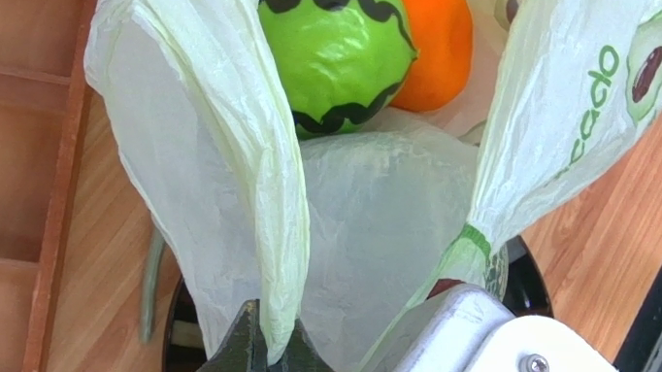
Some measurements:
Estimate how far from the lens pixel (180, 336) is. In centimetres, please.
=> ~29.7 centimetres
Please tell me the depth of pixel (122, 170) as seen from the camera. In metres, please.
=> ~0.326 metres
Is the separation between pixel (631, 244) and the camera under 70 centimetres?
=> Yep
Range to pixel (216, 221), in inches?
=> ~6.1 inches
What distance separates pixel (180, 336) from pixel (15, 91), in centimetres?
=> ~14.2 centimetres
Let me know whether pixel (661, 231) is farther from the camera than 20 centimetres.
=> Yep
